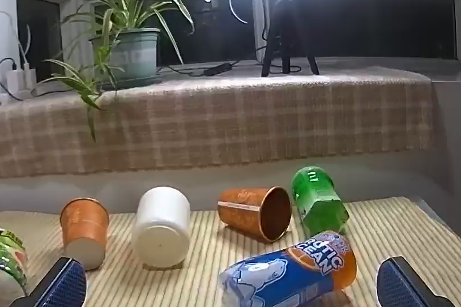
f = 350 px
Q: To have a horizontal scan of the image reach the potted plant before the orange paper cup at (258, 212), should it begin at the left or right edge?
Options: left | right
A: left
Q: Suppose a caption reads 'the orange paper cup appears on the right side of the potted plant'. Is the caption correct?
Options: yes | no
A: yes
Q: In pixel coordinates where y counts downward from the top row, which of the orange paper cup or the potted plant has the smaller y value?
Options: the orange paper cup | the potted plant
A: the potted plant
